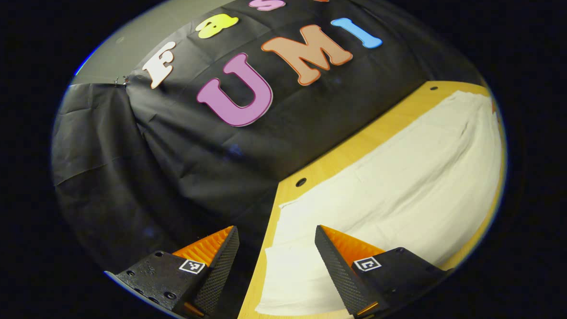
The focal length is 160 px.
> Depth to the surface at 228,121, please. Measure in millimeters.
I'd say 598 millimeters.
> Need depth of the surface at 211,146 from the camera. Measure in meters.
I'd say 0.633 meters.
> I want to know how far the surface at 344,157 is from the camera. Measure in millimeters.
About 559 millimeters.
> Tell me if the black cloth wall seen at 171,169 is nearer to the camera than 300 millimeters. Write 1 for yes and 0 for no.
0
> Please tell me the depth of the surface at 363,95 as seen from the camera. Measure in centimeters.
55.6 centimeters from the camera.
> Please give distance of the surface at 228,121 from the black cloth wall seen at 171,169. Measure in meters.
~0.418 meters
